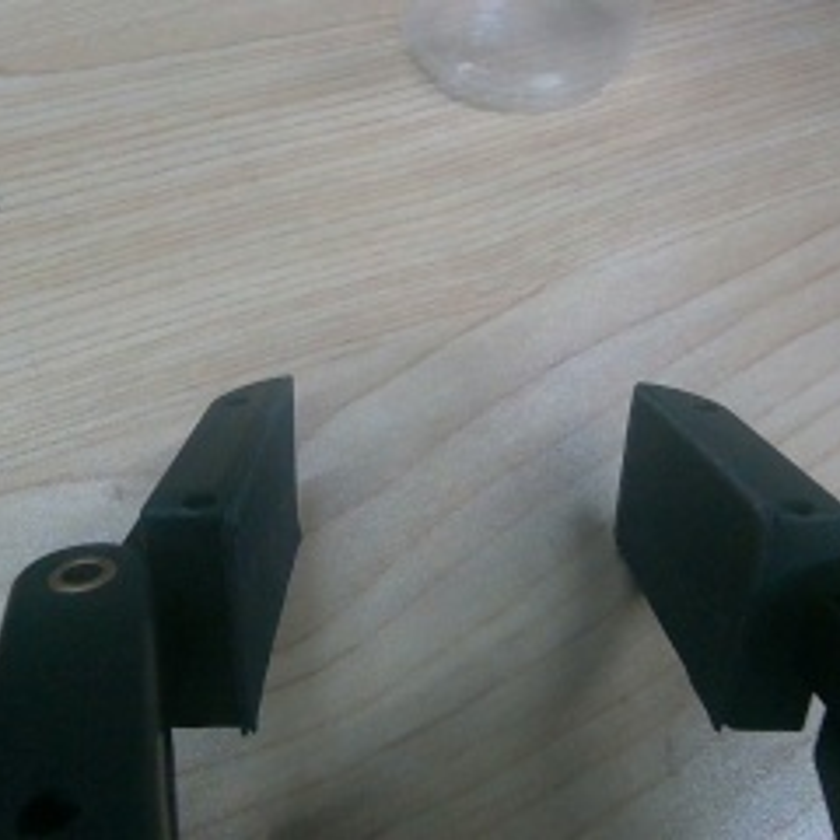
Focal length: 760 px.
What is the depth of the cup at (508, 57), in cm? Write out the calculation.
True size: about 4.6 cm
Endpoints: (411, 57), (624, 57)
Size in the image = 624 - 411 = 213 px
Distance = focal length * true size / size in the image = 760 * 4.6 / 213 = 16.4 cm
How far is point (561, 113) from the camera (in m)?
0.152
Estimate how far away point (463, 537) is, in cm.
10.9
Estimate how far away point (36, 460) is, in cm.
11.4
